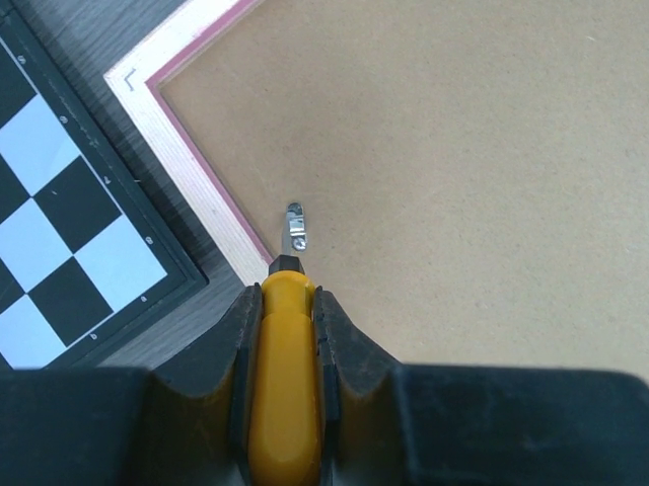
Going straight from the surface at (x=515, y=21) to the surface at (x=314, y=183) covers eleven centimetres.
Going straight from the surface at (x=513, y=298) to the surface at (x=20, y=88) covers twenty-five centimetres.
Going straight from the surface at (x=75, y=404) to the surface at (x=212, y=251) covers nineteen centimetres.
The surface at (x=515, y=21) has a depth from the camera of eighteen centimetres.
